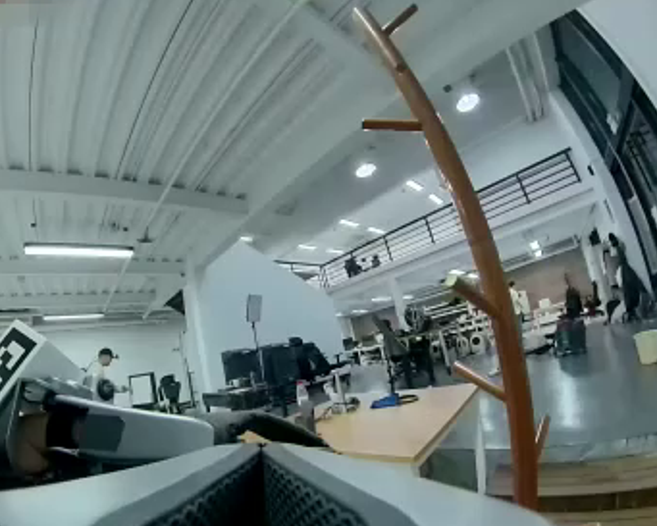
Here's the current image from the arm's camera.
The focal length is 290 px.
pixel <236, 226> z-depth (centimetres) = 339.2
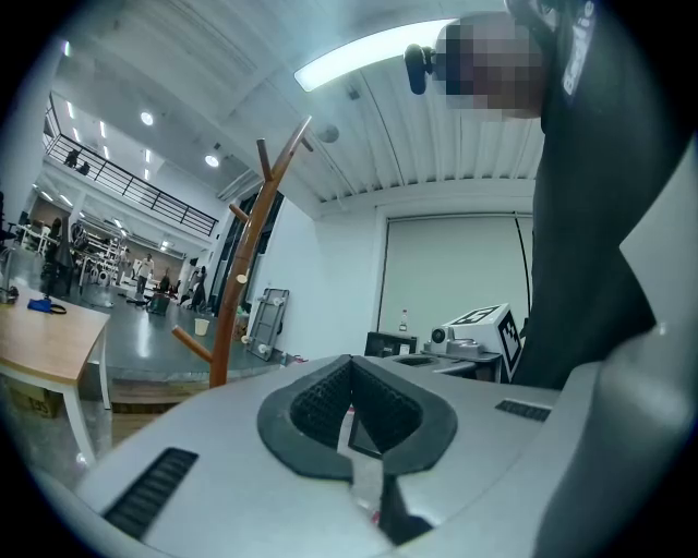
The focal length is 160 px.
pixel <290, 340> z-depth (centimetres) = 227.3
